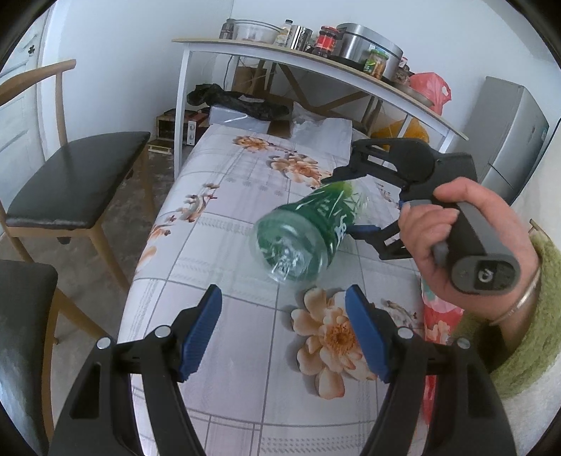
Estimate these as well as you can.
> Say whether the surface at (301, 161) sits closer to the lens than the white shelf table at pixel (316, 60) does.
yep
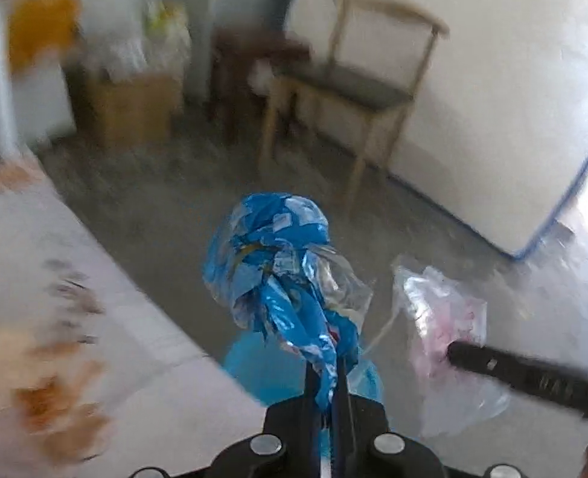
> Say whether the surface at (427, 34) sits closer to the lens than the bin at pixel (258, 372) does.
nope
